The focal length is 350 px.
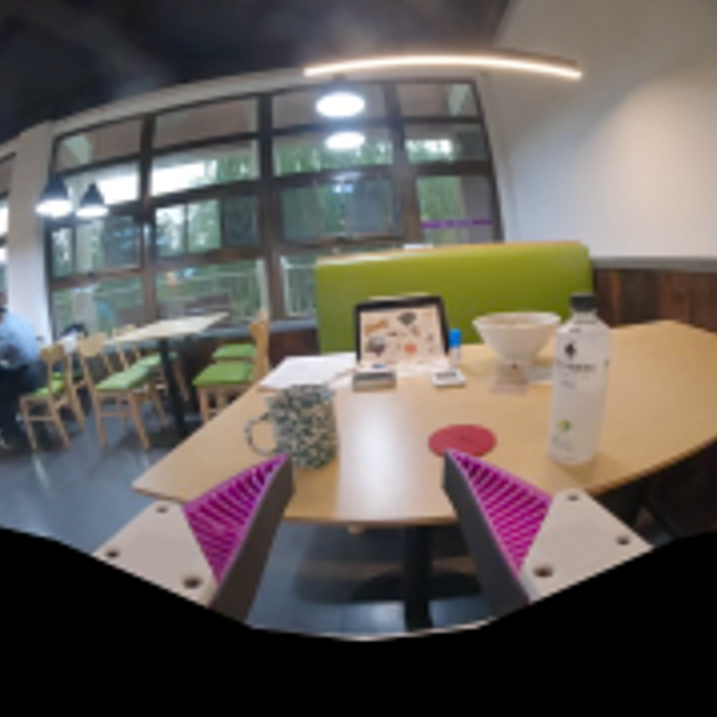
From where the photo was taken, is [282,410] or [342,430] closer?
[282,410]

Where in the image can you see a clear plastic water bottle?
[578, 394]

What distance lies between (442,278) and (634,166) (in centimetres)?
103.4

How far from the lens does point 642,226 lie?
98.7 centimetres

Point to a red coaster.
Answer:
[462,442]

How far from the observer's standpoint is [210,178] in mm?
2594

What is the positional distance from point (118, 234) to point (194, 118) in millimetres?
1318

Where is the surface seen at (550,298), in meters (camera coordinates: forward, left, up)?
(1.381, -0.859, 0.251)

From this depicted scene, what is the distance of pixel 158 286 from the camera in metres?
2.803

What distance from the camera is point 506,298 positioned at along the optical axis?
4.588 feet

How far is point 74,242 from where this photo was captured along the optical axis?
8.190 ft

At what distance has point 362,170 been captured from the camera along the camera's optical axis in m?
2.636

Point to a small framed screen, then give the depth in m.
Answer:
(402, 330), 0.922 m

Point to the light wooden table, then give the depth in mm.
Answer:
(398, 422), 532 mm

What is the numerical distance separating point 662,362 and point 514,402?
1.326ft

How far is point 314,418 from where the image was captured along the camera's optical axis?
411mm

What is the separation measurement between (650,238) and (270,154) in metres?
2.841

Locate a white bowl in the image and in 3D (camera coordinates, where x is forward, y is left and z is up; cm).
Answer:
(514,338), at (66.0, -31.6, 3.5)

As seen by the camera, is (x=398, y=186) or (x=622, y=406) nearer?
(x=622, y=406)

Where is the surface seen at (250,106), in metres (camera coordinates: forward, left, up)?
(2.425, 1.003, 2.230)

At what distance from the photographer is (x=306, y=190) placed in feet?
8.785

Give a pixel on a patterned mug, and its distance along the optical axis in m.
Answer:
(302, 418), 0.407 m

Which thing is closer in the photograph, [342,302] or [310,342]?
[342,302]
